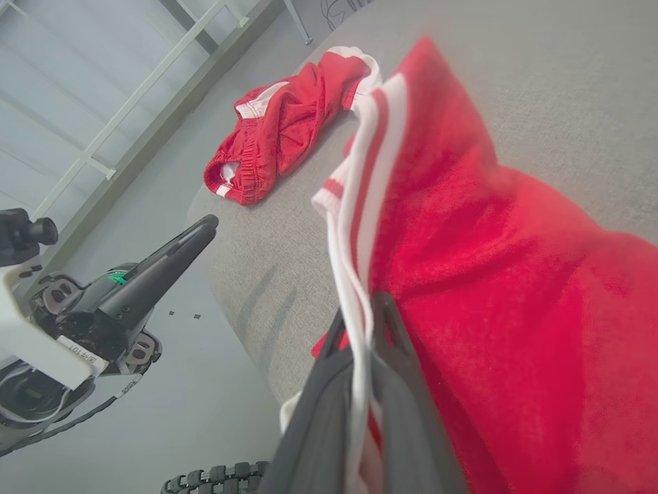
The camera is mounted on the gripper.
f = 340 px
Depth reading at point (44, 334)?
It's 7.8 in away.
Is point (314, 173) less than 20 in from the camera?
yes
Compute the depth of point (368, 62) in camera coordinates.
Somewhere near 13.2 in.
Point (324, 261) or point (586, 133): which one is nearer the camera?
It looks like point (586, 133) is nearer.
Please tell me the depth of point (249, 333) as seen from the camera.
Its depth is about 11.8 in.
Quick one: depth of point (351, 125)?
Roughly 13.3 in from the viewpoint.
Kindly provide the distance between point (586, 133) and point (324, 261).
Straight line: 7.8 in.
